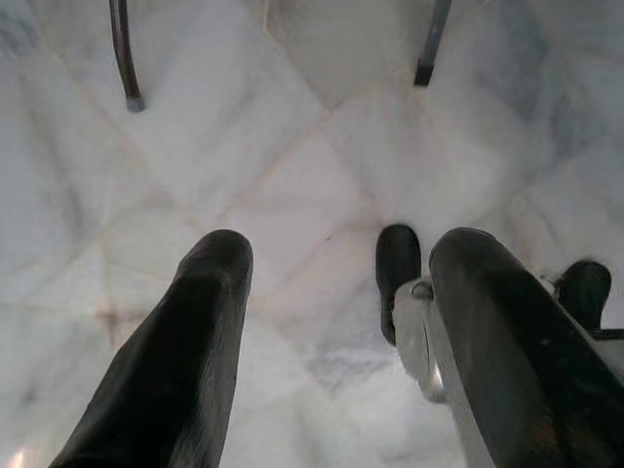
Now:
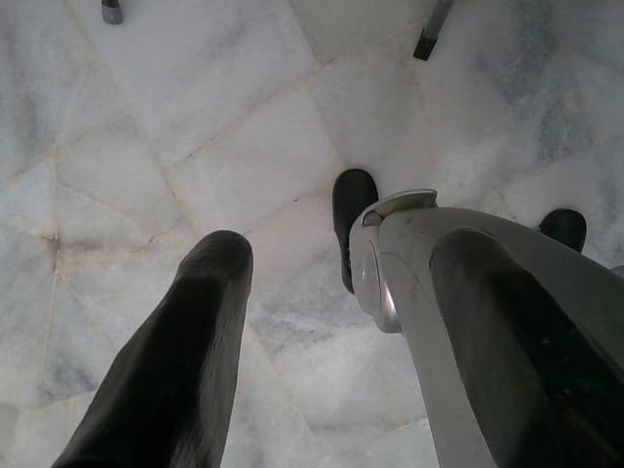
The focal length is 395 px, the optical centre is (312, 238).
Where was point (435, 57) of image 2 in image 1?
[435, 81]
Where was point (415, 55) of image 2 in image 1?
[416, 83]
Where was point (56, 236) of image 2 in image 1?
[111, 313]
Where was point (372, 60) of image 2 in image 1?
[377, 96]
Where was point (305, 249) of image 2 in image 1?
[346, 283]
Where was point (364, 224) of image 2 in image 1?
moved
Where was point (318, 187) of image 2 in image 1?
[348, 223]
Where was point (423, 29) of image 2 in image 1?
[418, 59]
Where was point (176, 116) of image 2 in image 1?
[205, 181]
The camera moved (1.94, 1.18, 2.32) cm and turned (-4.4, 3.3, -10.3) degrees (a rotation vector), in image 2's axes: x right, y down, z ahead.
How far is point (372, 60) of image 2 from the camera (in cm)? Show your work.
Same point in image 1: (377, 96)
Lens distortion: small
With the camera's turn undone = (377, 96) rotated by (4.4, -3.3, 10.3) degrees = (383, 75)
Shift in y = 75 − 60 = 15 px
Pixels from centre = 75 − 238 = -163 px
Depth = (focal length × move down − pixels from centre × move ahead) ÷ shift = (395 × 1.18 − (-163) × 2.32) ÷ 15 = (466.1 − (-378.16)) ÷ 15 = 844.26 ÷ 15 = 56.3 cm
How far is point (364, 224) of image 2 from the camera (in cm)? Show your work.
Same point in image 1: it moved, so can't triangulate
Depth ≈ 36.3 cm
